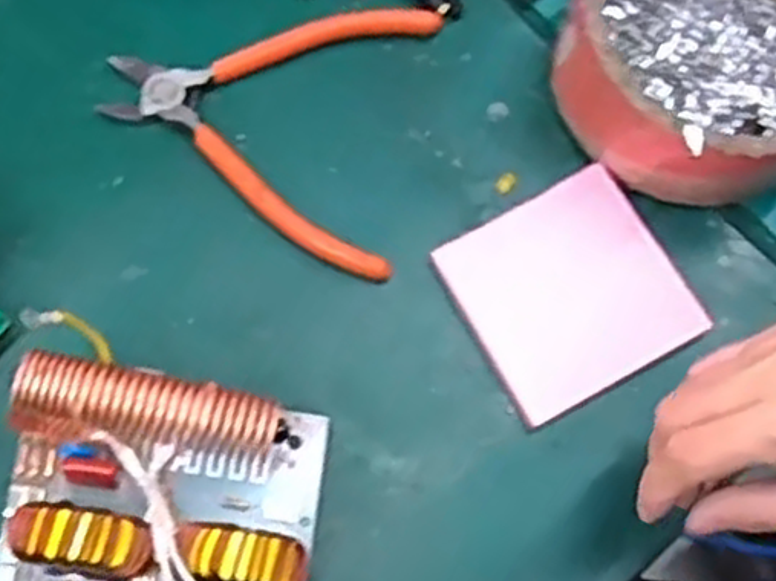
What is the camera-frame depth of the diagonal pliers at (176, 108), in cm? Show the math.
Edge pixels: (98, 110), (444, 13)
Actual size across the view ≈ 15.8 cm
Size in pixels = sqrt((444 - 98)^2 + (110 - 13)^2) = 359 px
Focal length ≈ 1030 px
Distance = focal length * actual size / size in pixels = 1030 * 15.8 / 359 = 45.3 cm
